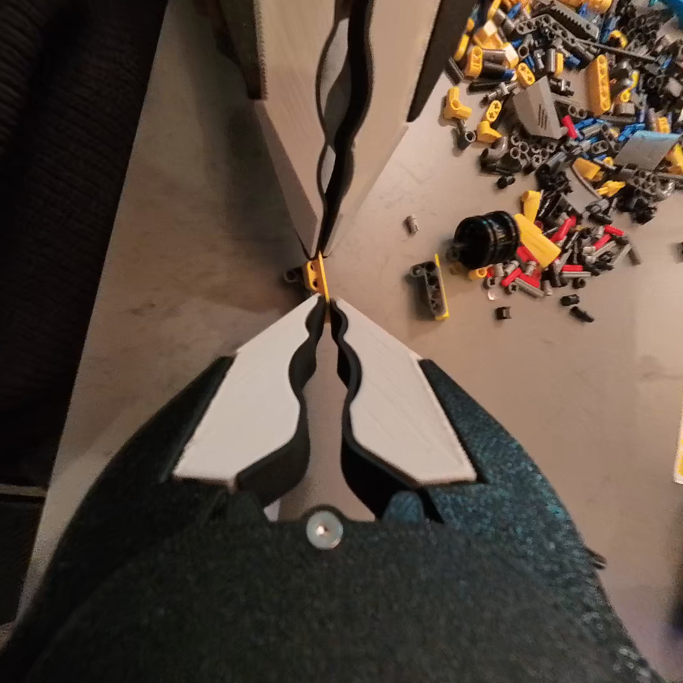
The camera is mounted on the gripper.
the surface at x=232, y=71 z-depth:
16.2 centimeters.
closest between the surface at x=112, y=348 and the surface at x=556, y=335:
The surface at x=112, y=348.
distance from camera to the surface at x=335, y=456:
17.7 centimeters.
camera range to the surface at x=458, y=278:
19.9 centimeters.
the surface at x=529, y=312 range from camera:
21.3 centimeters.
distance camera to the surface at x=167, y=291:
15.4 centimeters.
